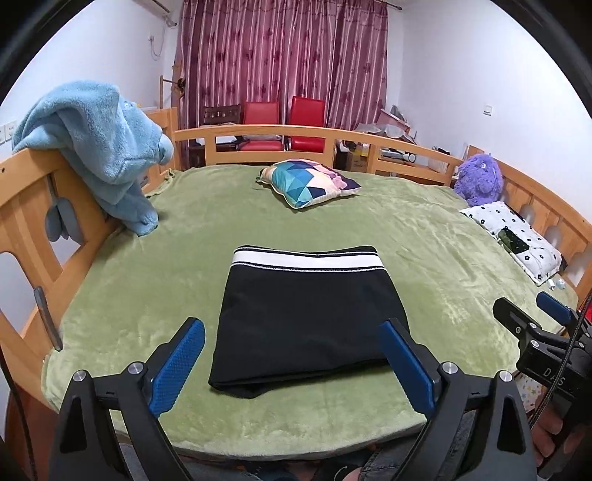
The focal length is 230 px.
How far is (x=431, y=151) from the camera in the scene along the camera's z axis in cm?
116.4

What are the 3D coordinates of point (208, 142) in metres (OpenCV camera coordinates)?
(-0.455, -0.618, 1.051)

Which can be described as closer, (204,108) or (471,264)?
(471,264)

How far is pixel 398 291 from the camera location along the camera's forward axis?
495mm

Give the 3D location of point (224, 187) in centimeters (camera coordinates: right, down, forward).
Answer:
(-30.1, -31.0, 94.4)

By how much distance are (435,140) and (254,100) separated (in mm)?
1872

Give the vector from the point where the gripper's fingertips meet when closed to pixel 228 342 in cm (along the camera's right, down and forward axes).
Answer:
(-9.6, 9.3, 18.8)

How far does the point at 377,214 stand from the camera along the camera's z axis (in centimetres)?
82.7

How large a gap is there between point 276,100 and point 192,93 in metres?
0.937

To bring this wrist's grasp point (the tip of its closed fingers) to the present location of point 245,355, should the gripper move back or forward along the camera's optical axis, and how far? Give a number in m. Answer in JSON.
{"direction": "forward", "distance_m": 0.172}

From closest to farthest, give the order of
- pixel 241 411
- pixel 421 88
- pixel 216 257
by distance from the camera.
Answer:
pixel 241 411, pixel 216 257, pixel 421 88

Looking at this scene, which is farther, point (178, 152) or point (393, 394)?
point (178, 152)

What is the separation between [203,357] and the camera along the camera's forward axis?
331 mm

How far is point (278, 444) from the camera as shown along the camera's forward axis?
0.234 metres

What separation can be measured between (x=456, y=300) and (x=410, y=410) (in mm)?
337

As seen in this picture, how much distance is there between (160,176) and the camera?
3.175 feet

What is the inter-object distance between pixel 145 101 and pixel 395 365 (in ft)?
7.580

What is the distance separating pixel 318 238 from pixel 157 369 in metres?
0.610

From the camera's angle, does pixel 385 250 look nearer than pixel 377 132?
Yes

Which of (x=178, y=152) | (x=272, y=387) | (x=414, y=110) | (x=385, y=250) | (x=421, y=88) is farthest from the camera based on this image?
(x=414, y=110)

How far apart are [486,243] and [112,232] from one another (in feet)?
4.942

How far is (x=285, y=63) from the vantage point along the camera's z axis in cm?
173.2

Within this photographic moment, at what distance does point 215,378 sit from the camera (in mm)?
276

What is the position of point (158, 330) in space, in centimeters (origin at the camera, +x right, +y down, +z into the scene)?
(-25.4, 13.8, 36.0)

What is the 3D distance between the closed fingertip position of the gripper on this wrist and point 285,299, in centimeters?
26.6

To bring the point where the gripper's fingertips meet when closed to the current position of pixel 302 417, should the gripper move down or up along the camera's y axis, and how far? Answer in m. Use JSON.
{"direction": "down", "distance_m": 0.194}

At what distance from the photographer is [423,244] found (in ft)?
2.256
